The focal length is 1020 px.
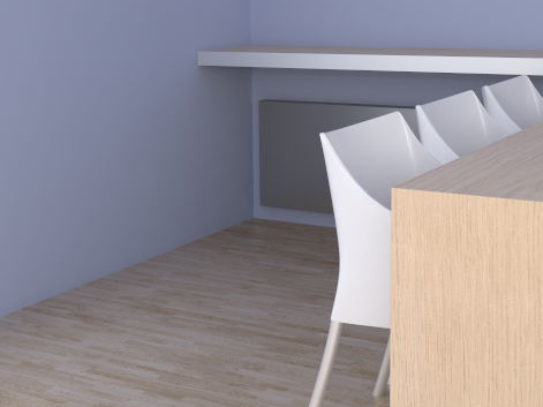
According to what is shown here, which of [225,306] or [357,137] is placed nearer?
[357,137]

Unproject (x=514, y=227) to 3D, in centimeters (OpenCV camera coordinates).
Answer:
(45, 4, 194)

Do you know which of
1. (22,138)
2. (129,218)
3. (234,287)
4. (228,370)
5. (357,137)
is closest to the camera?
(357,137)

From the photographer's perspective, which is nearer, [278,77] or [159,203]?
[159,203]

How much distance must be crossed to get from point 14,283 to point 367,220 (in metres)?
1.74

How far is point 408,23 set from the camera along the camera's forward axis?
4424 millimetres

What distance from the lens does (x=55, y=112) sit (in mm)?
3674

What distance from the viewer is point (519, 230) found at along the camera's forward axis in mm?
1931

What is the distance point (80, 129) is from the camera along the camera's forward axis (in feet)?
12.5

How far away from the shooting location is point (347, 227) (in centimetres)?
229

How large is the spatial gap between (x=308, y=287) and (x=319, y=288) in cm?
4

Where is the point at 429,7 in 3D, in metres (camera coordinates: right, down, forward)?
(0.67, -0.84, 4.37)

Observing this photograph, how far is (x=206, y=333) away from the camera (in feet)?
11.0

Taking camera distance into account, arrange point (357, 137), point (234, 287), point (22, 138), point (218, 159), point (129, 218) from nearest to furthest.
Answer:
1. point (357, 137)
2. point (22, 138)
3. point (234, 287)
4. point (129, 218)
5. point (218, 159)

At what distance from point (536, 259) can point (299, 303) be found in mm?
1800

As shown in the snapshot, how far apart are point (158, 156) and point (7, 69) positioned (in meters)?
0.96

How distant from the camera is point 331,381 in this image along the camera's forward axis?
2962 millimetres

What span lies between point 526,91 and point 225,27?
154cm

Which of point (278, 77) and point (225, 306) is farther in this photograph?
point (278, 77)

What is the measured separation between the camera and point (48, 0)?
3581mm

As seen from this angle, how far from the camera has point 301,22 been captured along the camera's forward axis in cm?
468

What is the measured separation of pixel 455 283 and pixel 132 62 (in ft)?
7.64

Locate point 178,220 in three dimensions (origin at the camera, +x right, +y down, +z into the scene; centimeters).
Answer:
(-41, 7, 443)
